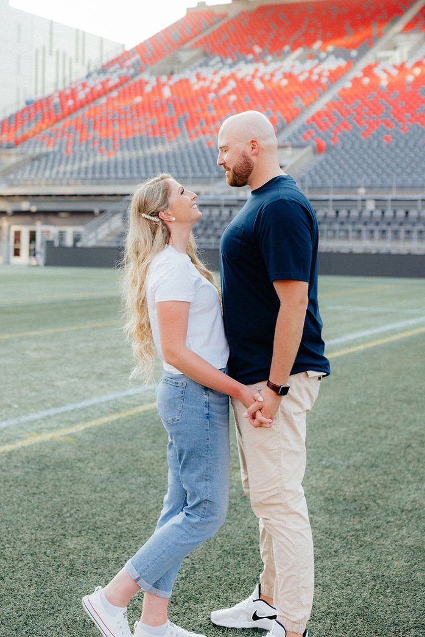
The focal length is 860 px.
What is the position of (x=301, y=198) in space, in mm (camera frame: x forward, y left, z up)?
(2603, -272, 367)

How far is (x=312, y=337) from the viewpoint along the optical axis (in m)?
2.79

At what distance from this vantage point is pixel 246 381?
8.98 ft

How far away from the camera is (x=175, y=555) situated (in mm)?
2773

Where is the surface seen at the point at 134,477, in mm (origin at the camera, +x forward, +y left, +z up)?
(4821, 434, -881)

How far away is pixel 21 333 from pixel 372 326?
503 cm

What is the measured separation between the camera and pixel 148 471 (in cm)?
495

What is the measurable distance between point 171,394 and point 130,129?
3636cm

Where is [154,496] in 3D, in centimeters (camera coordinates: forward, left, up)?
(447, 30, -91)

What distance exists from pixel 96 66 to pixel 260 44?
1424 centimetres

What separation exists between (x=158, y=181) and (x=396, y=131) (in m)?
31.4

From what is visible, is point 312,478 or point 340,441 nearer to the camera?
point 312,478

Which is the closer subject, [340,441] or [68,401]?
[340,441]

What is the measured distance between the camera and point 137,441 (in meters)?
5.68

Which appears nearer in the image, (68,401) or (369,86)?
(68,401)

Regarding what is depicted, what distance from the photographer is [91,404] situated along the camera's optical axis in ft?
22.4

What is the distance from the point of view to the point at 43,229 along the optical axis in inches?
1356

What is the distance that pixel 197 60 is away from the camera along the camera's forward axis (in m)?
43.5

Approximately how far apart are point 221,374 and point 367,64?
3811cm

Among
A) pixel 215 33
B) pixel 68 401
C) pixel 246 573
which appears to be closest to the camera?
pixel 246 573

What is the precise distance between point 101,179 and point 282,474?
31.6 metres

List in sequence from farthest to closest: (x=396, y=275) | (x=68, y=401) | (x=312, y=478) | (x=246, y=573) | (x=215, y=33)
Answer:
(x=215, y=33) → (x=396, y=275) → (x=68, y=401) → (x=312, y=478) → (x=246, y=573)

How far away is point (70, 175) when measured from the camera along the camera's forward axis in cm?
3487
